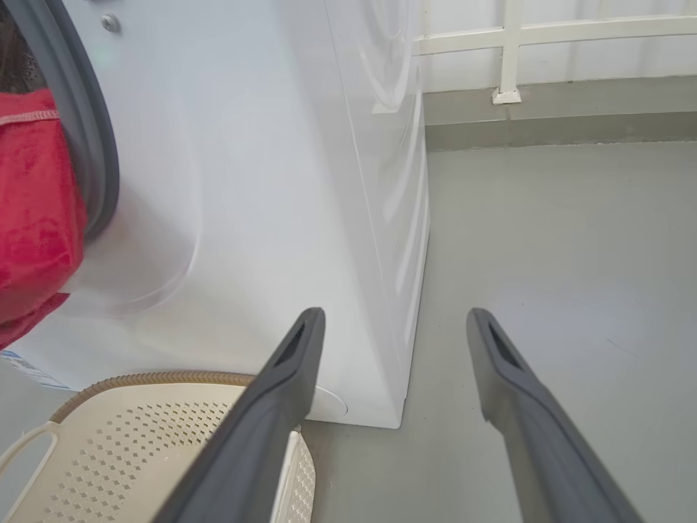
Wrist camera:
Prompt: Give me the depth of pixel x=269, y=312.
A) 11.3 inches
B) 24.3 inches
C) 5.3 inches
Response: A

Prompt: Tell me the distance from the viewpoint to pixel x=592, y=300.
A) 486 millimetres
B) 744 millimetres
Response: A

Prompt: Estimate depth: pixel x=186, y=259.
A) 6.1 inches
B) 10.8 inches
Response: B

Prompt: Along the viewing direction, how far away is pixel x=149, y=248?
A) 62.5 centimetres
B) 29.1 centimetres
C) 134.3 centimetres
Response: B

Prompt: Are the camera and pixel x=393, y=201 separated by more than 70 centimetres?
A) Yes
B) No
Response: B

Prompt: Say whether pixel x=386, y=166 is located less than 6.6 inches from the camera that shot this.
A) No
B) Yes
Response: A

